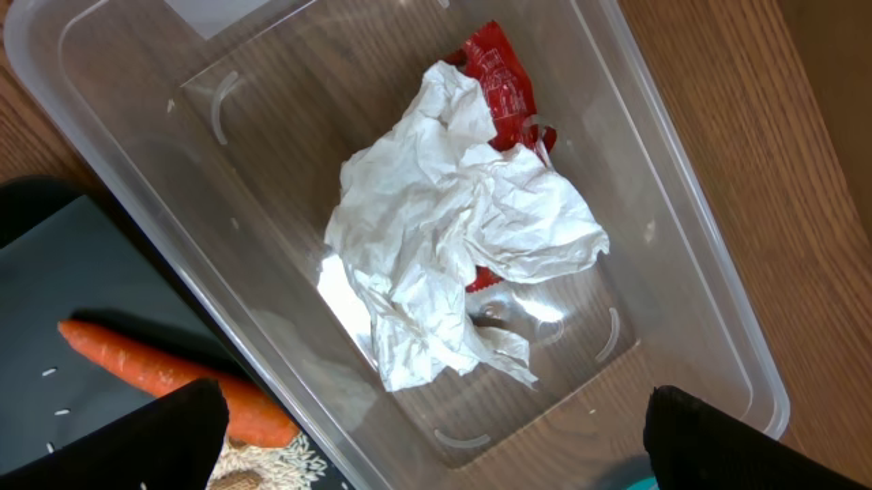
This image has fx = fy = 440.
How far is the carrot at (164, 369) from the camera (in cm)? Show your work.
Real span ≈ 13.1 cm
Edges: (69, 320), (293, 437)
Apparent span = √((293 - 69)² + (437 - 320)²) = 253 px
Depth = focal length × real span / apparent span = 440 × 13.1 / 253 = 22.8 cm
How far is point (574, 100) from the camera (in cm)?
26.8
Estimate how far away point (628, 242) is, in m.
0.29
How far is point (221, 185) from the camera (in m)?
0.24
